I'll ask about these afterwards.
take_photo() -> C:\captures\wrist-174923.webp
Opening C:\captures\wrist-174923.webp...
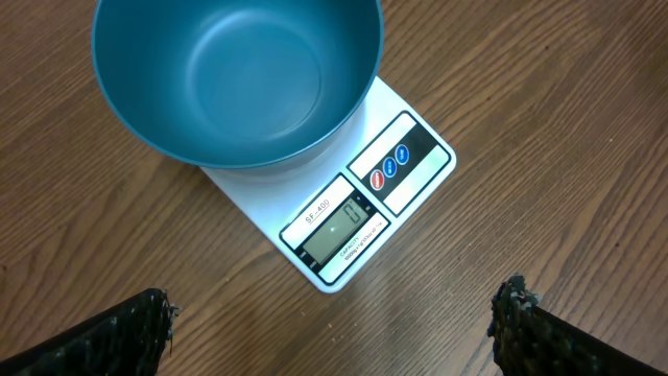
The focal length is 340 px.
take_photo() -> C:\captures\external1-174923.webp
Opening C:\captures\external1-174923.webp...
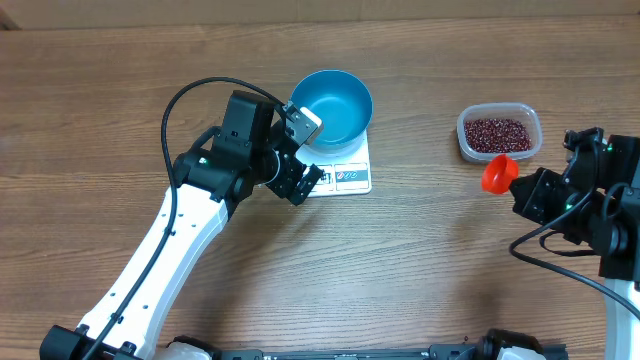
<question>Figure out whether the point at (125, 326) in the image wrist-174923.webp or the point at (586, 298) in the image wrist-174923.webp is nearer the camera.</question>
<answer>the point at (125, 326) in the image wrist-174923.webp</answer>
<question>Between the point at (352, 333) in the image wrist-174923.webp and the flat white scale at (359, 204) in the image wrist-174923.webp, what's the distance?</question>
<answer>~3.9 in</answer>
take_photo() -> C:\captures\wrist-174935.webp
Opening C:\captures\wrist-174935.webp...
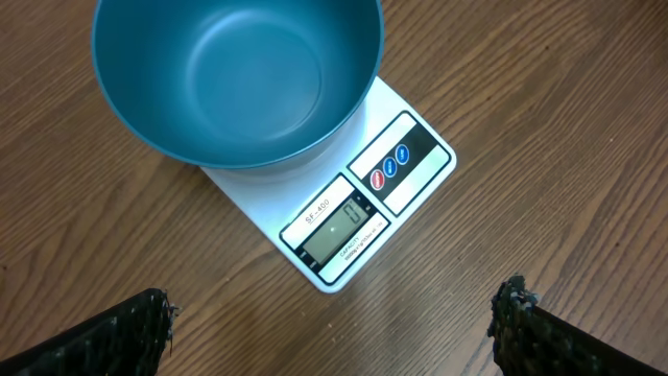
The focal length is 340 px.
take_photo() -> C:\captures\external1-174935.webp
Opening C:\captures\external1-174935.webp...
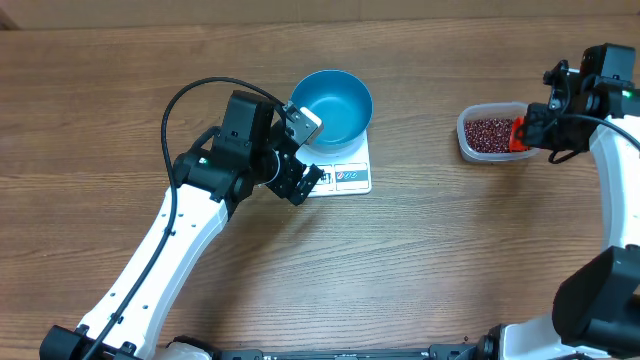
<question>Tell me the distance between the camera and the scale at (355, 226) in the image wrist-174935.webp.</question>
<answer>~10.1 in</answer>
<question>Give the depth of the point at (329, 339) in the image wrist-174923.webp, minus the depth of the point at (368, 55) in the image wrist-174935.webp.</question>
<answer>2.1 in</answer>
